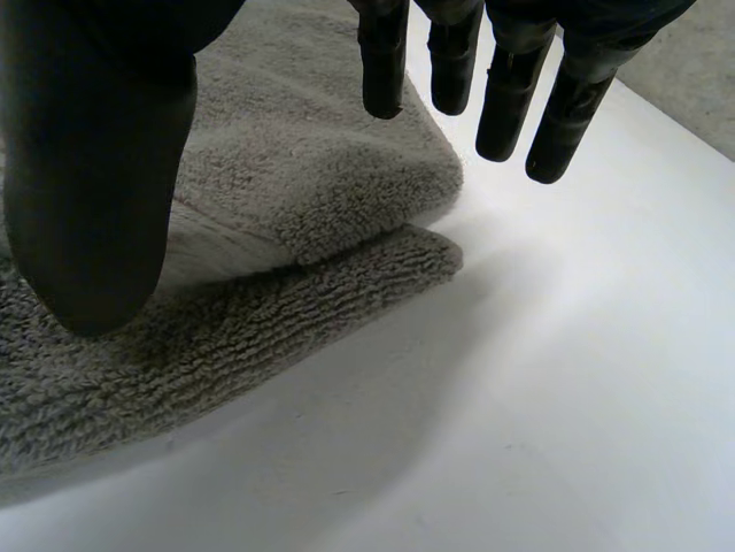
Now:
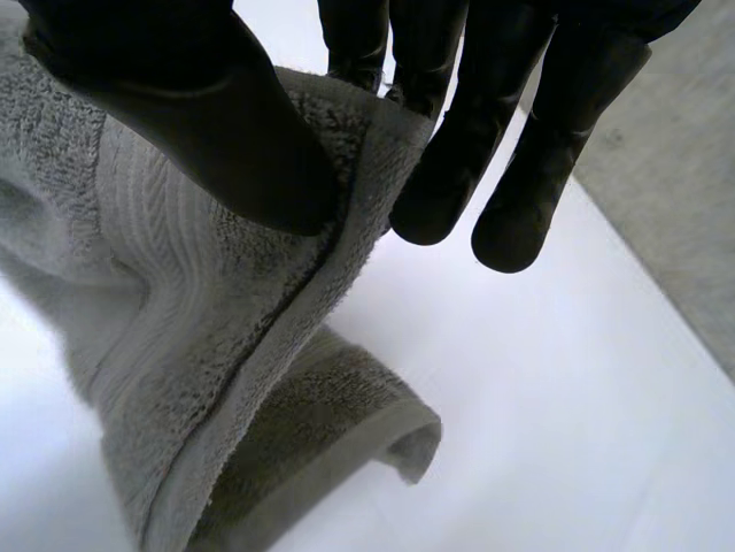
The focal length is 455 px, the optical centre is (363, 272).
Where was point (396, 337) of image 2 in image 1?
[589, 311]
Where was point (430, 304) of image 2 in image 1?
[612, 267]
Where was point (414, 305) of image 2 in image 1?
[592, 268]
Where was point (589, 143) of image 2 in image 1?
[710, 89]
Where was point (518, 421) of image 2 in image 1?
out of view
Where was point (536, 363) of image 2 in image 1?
out of view
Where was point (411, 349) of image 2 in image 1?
[616, 327]
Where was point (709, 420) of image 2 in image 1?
out of view
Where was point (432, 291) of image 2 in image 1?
[607, 251]
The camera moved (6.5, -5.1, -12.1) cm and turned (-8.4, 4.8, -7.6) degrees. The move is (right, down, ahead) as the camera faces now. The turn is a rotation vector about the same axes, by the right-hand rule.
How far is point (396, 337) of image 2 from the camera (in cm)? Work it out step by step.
In image 1: (589, 311)
Lens distortion: small
Without the rotation = (589, 311) rotated by (8.4, -4.8, 7.6) degrees = (540, 270)
Shift in x = 540 − 396 = 144 px
Pixels from centre = 540 − 363 = 177 px
Depth = (focal length × move right − pixels from centre × move ahead) / shift = (455 × 6.5 − 177 × (-12.1)) / 144 = (2957.5 − (-2141.7)) / 144 = 5099.2 / 144 = 35.4 cm
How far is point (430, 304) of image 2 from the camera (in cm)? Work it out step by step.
In image 1: (612, 267)
Lens distortion: small
Without the rotation = (612, 267) rotated by (8.4, -4.8, 7.6) degrees = (569, 231)
Shift in x = 569 − 430 = 139 px
Pixels from centre = 569 − 363 = 206 px
Depth = (focal length × move right − pixels from centre × move ahead) / shift = (455 × 6.5 − 206 × (-12.1)) / 139 = (2957.5 − (-2492.6)) / 139 = 5450.1 / 139 = 39.2 cm
